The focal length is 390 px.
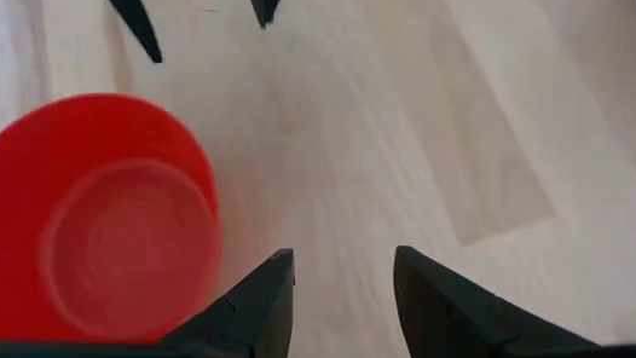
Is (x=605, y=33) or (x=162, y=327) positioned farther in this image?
(x=605, y=33)

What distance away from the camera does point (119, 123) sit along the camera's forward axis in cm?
18.8

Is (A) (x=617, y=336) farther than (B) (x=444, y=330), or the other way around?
(A) (x=617, y=336)

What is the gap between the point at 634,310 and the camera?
0.566 ft

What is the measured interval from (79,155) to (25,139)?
0.076ft

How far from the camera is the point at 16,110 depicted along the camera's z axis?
0.732 feet

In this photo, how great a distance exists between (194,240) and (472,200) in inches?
5.42

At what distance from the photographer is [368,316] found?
17.7 cm

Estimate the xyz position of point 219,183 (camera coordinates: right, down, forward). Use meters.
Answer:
(-0.051, 0.002, 0.202)

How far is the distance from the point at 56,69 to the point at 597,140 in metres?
0.303

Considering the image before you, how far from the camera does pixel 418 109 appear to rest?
21.0 centimetres

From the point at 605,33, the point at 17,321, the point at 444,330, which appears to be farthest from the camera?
the point at 605,33

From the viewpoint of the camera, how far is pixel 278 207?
196 millimetres

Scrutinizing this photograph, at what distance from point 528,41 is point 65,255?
0.270 metres

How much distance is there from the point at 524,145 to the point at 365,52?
0.317 ft

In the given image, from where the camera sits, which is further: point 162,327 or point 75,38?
point 75,38

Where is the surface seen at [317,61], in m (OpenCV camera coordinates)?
(-0.001, -0.066, 0.223)

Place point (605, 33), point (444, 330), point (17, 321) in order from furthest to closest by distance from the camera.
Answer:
point (605, 33), point (17, 321), point (444, 330)

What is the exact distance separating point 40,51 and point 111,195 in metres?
0.114

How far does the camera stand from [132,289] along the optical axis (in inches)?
7.23

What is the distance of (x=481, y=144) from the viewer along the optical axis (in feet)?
0.661

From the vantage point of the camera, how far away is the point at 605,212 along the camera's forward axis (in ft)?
0.614

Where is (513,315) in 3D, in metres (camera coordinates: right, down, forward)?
(0.033, 0.023, 0.066)
